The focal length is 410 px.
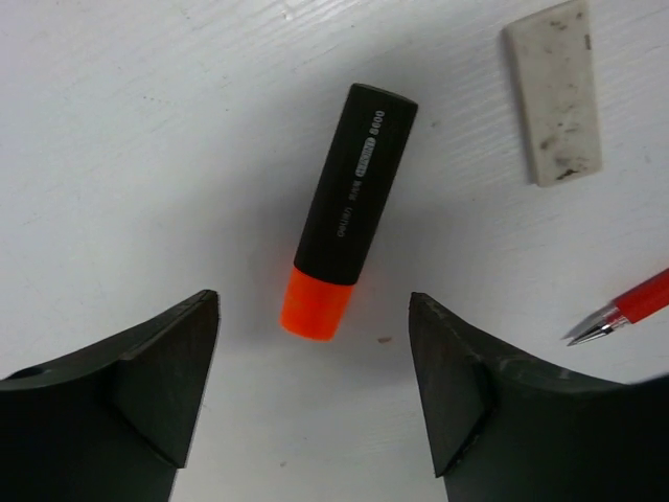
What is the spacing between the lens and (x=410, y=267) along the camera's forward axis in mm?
175

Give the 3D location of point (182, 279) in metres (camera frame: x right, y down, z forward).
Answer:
(-0.068, 0.012, 0.192)

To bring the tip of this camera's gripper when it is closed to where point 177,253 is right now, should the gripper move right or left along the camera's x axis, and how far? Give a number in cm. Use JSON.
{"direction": "left", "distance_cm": 6.2}

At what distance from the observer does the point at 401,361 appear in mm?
202

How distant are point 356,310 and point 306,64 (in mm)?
105

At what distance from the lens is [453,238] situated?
0.17 metres

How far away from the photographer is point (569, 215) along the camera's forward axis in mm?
157

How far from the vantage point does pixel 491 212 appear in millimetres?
159

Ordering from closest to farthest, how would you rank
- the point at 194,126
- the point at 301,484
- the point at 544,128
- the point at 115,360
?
1. the point at 115,360
2. the point at 544,128
3. the point at 194,126
4. the point at 301,484

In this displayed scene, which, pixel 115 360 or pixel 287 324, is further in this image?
pixel 287 324

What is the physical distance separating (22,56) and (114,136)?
0.04 m

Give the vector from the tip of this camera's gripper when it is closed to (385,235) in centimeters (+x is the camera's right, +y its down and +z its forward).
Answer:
(2.9, -2.5, 2.0)

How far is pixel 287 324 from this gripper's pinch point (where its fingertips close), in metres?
0.04

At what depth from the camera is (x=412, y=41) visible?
0.13 metres

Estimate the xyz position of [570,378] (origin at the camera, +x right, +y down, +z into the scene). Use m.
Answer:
(0.043, 0.022, 0.072)

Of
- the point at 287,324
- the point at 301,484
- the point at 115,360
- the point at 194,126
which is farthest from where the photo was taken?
the point at 301,484

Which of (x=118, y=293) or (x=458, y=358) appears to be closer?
(x=458, y=358)

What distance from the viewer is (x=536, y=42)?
0.408 ft

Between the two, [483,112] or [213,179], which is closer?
[483,112]

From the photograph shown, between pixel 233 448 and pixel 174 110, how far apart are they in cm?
20.0

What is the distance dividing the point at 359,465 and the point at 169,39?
0.24 meters

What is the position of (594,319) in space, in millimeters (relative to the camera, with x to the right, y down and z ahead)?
(117, 28, 178)

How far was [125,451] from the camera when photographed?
83 millimetres

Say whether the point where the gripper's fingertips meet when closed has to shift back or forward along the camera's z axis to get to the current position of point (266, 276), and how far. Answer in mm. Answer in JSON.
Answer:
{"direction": "forward", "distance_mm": 36}

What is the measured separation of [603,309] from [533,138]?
0.291ft

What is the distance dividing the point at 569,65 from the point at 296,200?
10.3cm

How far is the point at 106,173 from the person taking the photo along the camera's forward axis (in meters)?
0.17
